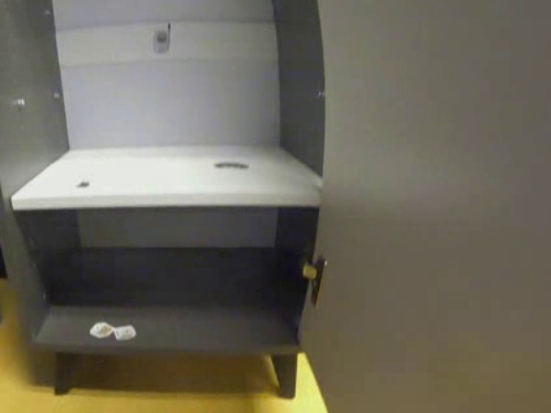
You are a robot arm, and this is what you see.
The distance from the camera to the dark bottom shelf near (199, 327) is 50.6 centimeters.
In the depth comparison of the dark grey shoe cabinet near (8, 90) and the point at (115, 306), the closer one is the dark grey shoe cabinet near (8, 90).
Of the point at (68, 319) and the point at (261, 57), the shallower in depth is the point at (68, 319).
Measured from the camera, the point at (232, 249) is 73.8 centimeters away.
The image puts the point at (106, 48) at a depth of 58.2 centimeters.
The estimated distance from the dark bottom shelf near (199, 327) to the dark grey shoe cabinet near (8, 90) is 39.4 centimeters.
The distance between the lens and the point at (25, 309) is 40.7 centimeters.
